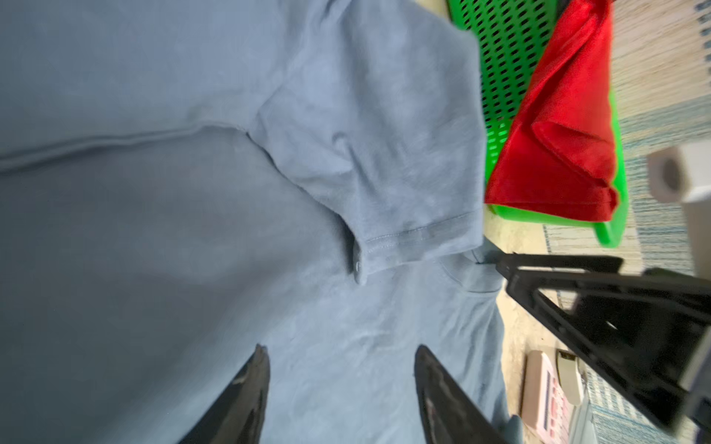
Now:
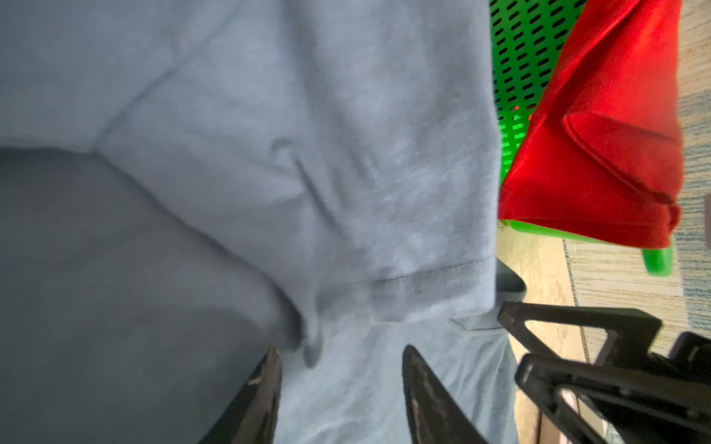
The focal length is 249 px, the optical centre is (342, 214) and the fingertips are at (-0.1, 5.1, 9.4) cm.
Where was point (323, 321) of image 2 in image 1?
[364, 259]
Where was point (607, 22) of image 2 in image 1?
[560, 59]
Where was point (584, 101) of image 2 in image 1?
[546, 113]
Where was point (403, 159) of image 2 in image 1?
[423, 146]
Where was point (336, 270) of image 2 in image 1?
[373, 225]
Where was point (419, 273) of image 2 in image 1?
[432, 223]
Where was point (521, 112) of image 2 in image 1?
[505, 122]
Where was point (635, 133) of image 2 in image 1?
[581, 136]
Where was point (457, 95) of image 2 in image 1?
[458, 105]
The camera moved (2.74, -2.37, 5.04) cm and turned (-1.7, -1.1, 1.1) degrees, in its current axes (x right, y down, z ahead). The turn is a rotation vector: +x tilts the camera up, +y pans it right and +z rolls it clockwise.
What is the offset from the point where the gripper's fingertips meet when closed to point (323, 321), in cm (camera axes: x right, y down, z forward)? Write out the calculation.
Match in image 1: (364, 259)
Lens distortion: small
Without the rotation = (364, 259) rotated by (1.7, 1.1, -1.1) degrees = (369, 251)
Shift in y = 251 - 321 = -70 px
Pixels from centre = 251 - 214 = 37 px
Depth = (focal length · move down - pixels from centre · move ahead) / shift = (249 · (-2.37) - 37 · 5.04) / (-70) = (-590.13 - 186.48) / (-70) = -776.61 / (-70) = 11.1 cm
Right of the camera ≈ -0.8 cm
Down from the camera ≈ 4.5 cm
Offset = (right, down, depth) - fingertips = (-0.8, 4.5, 11.1) - (-0.1, 5.1, 9.4) = (-0.7, -0.6, 1.7) cm
Between the fingers? no
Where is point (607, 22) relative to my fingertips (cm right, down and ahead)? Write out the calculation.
Match in image 1: (560, 59)
Lens distortion: small
Without the rotation = (560, 59) rotated by (1.7, 1.1, -1.1) degrees = (570, 41)
Shift in x = 570 - 607 = -37 px
Pixels from centre = 570 - 342 = 228 px
Depth = (focal length · move right - pixels from centre · move ahead) / shift = (249 · 2.74 - 228 · 5.04) / (-37) = (682.26 - 1149.12) / (-37) = -466.86 / (-37) = 12.6 cm
Right of the camera ≈ 13.6 cm
Down from the camera ≈ -9.1 cm
Offset = (right, down, depth) - fingertips = (13.6, -9.1, 12.6) - (-0.1, 5.1, 9.4) = (13.7, -14.2, 3.2) cm
Between the fingers? no
